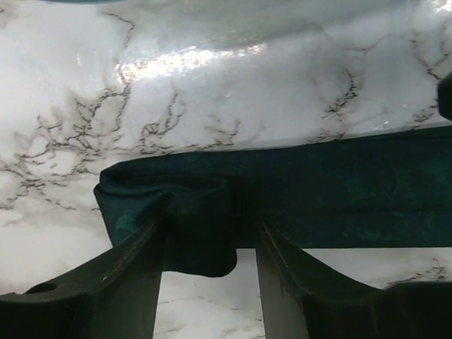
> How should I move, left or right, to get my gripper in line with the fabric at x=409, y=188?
right
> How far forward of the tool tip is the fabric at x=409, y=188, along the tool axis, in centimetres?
0.7
